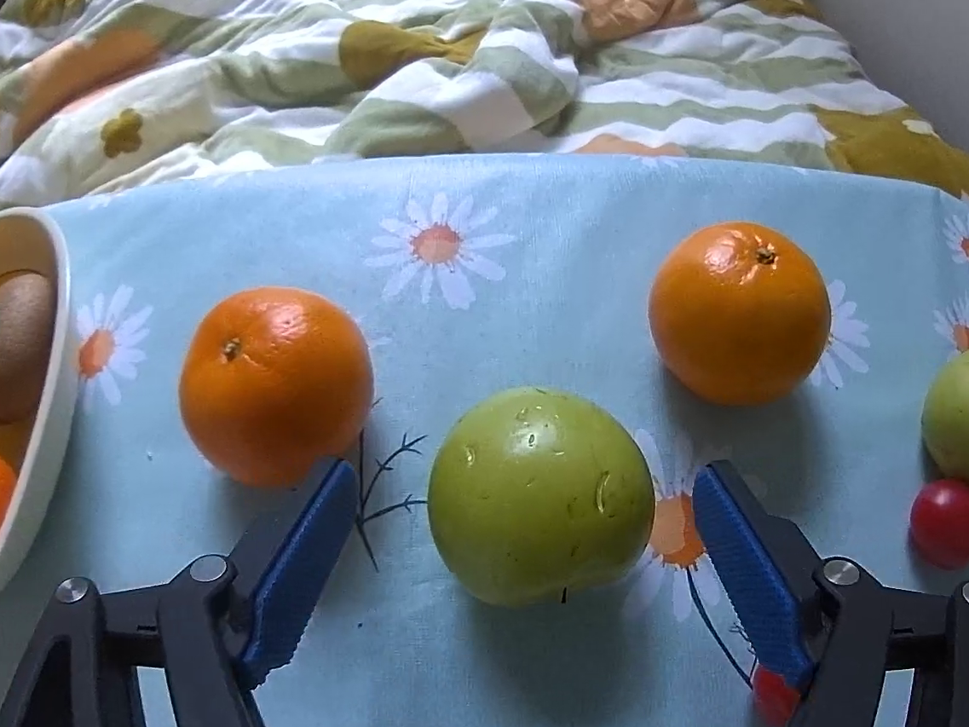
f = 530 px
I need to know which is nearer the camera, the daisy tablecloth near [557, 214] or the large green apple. The large green apple.
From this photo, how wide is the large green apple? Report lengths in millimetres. 51 millimetres.
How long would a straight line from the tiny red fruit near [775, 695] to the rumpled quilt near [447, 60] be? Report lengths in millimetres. 533 millimetres.
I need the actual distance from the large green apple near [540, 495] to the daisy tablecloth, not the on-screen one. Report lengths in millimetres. 131 millimetres.
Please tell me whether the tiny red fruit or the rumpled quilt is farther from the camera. The rumpled quilt.
